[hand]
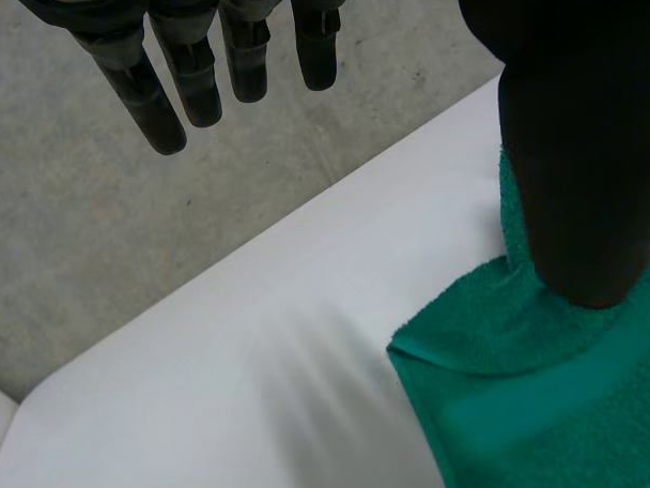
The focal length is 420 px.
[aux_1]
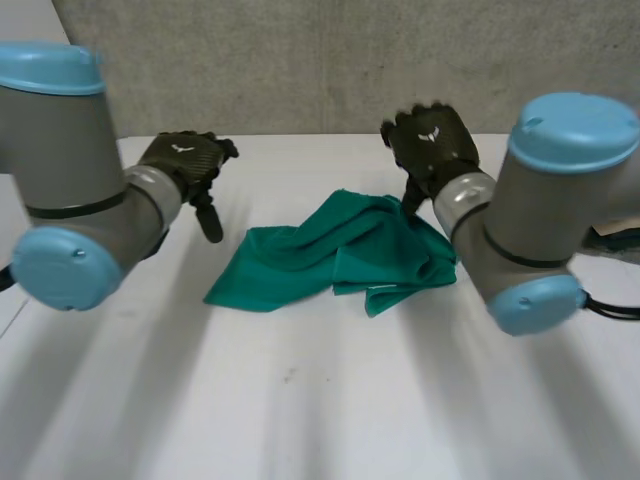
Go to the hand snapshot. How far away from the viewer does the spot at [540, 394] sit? 24.8 centimeters
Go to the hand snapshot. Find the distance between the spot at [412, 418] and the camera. 27.6 centimeters
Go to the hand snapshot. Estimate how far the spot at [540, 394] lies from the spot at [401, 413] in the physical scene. 8.9 centimeters
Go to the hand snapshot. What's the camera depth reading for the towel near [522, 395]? 25.1 centimeters
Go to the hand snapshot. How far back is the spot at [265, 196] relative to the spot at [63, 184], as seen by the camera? 10.6 centimeters
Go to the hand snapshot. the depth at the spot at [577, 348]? 25.7 centimeters
